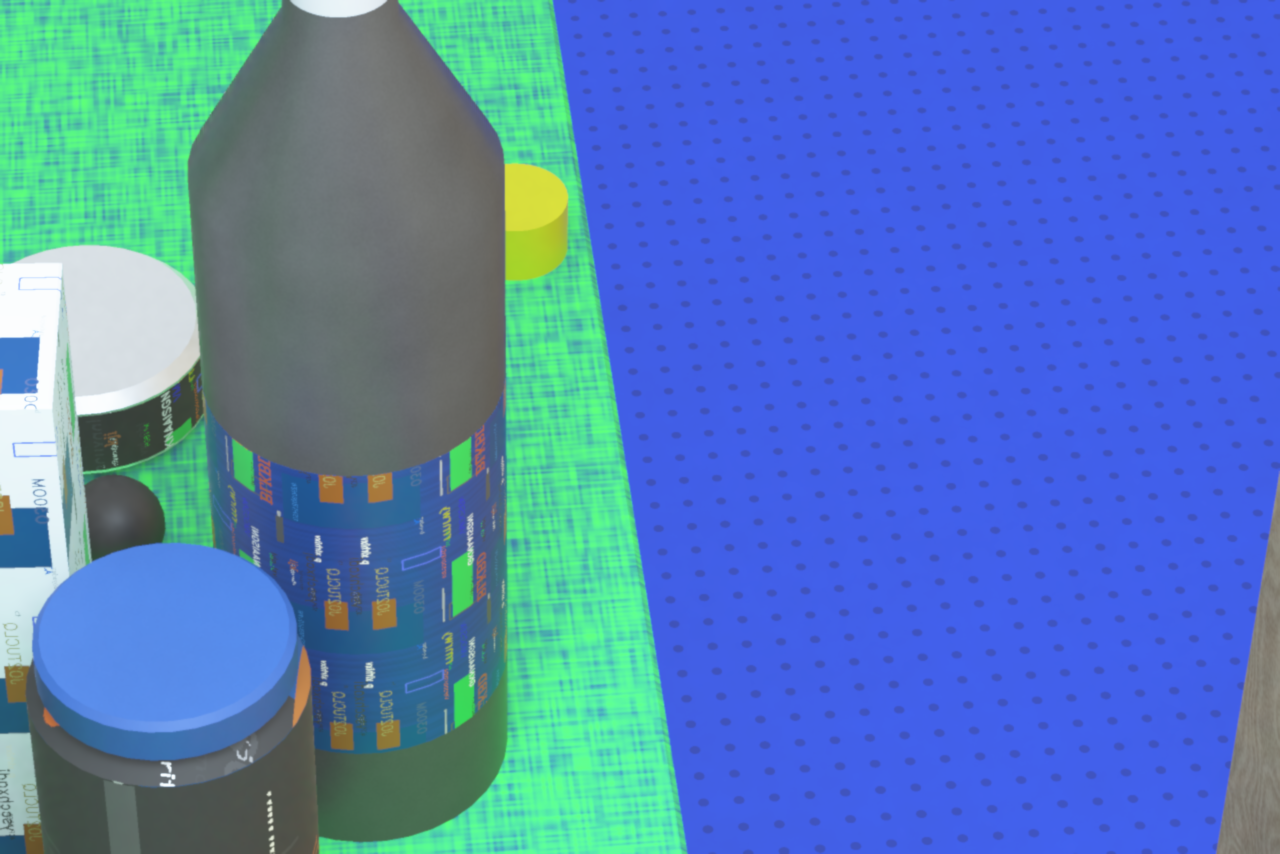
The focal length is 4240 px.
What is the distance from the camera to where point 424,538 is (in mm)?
1221

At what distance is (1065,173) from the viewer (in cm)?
302.0

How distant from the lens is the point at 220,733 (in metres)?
1.137

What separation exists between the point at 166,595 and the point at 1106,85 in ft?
6.590

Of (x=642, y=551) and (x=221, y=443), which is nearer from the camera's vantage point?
(x=221, y=443)

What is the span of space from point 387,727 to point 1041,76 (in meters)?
1.902

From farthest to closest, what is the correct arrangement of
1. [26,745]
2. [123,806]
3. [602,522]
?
[602,522], [26,745], [123,806]

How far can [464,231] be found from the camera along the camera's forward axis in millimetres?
1155

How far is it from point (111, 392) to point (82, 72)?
0.219 meters

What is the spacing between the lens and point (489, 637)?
127.5 centimetres

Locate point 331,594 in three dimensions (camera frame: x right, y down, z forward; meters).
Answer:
(-0.089, 0.049, 1.229)

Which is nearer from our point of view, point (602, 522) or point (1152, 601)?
point (602, 522)

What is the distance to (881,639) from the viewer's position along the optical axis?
267.8 cm

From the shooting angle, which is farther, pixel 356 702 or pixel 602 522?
pixel 602 522

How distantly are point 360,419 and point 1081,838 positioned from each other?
1441 mm

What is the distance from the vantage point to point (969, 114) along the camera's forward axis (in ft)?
10.064

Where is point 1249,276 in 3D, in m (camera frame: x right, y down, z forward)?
(0.423, -0.104, 2.942)

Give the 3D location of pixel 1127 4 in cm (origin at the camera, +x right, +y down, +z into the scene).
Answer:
(36.4, -31.5, 316.7)

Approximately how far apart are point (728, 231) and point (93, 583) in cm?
182.0

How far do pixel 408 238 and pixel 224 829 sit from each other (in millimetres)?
169

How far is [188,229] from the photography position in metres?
1.513

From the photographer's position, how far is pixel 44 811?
1179mm

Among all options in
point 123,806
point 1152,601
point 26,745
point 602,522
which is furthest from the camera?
point 1152,601
